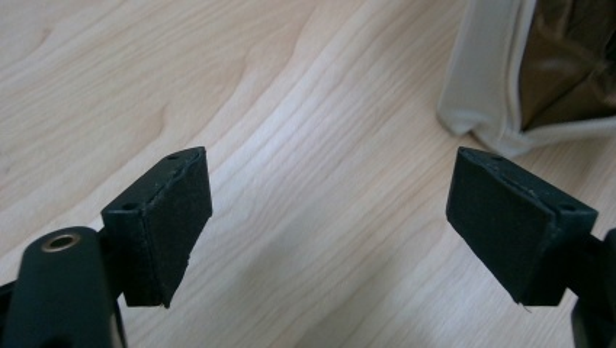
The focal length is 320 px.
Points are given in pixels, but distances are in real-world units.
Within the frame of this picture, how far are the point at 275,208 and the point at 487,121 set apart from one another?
0.102m

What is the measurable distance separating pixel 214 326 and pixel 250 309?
0.014m

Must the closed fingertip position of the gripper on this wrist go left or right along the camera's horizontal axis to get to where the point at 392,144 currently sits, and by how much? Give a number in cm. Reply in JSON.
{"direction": "right", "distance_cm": 3.0}

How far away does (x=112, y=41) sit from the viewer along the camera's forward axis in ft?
0.593

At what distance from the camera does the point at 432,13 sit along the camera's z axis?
0.196m

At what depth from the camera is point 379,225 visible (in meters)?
0.132

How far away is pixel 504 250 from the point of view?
0.253 ft

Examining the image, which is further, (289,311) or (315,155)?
(315,155)

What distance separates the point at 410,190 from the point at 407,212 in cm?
1.0

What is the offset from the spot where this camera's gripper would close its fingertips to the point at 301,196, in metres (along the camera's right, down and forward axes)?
(-0.013, 0.008, 0.025)

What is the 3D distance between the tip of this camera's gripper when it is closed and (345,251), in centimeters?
3.3

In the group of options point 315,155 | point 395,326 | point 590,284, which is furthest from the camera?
point 315,155

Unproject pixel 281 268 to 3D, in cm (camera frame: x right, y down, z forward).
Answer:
(-1.1, 3.7, 12.3)

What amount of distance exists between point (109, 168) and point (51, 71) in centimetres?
7.8

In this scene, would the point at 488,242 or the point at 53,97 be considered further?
the point at 53,97

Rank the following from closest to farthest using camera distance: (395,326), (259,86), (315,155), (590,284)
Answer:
(590,284) < (395,326) < (315,155) < (259,86)

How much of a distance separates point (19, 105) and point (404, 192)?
195mm

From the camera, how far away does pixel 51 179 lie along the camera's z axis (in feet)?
0.455

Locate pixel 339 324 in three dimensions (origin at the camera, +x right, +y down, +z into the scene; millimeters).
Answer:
(11, 55, 115)

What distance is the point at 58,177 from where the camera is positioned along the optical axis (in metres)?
0.139

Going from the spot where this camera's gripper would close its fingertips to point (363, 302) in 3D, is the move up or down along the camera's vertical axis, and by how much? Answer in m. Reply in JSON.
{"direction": "down", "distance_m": 0.047}

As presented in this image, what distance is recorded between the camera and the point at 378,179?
0.141 meters

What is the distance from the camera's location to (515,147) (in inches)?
5.61

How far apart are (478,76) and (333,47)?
8.1 cm

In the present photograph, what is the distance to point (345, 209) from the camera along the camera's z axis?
5.29 inches

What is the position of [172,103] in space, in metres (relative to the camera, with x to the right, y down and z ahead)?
(-0.069, -0.036, 0.160)

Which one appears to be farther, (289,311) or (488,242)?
(289,311)
